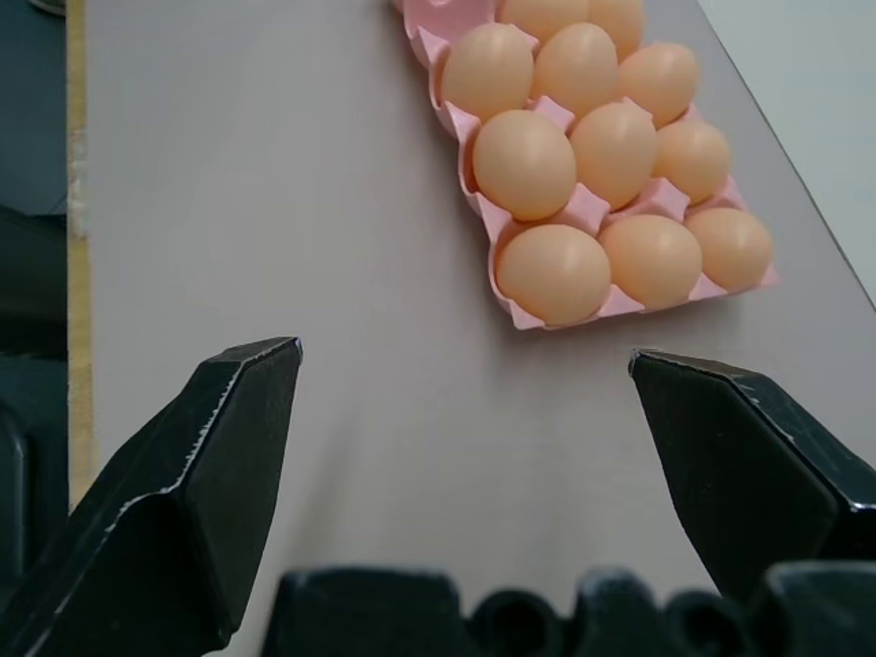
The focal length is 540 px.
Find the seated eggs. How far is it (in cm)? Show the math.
Pixel: (527, 166)
Edges: (485, 124), (564, 203)
Apparent size = √((564 − 485)² + (203 − 124)²) = 112 px
True size ≈ 4.6 cm
Depth = focal length × true size / apparent size = 540 × 4.6 / 112 = 22.2 cm
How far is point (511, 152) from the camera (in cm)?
21.2
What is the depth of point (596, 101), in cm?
24.0
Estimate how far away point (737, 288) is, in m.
0.234
